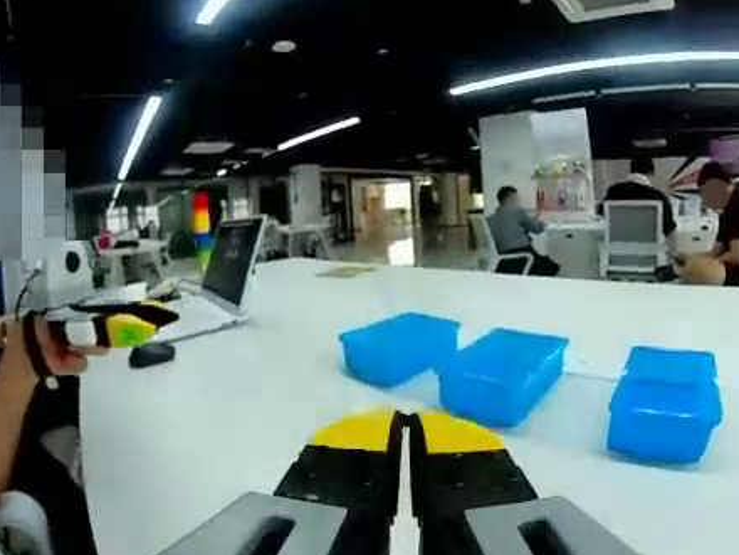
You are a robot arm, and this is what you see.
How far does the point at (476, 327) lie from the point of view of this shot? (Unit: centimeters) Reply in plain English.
69 cm or so.
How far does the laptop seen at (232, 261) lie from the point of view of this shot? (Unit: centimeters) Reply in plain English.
90 cm or so.
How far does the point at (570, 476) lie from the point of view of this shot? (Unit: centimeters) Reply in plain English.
25 cm or so.
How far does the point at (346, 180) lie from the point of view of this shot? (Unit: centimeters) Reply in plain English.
485 cm or so.
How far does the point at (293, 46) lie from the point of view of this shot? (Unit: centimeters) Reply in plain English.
281 cm or so.
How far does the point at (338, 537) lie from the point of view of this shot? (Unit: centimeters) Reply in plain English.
5 cm or so.
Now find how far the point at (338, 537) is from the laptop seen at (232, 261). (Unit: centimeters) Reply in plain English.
92 cm
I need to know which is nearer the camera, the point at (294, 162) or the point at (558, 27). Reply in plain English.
It's the point at (558, 27).
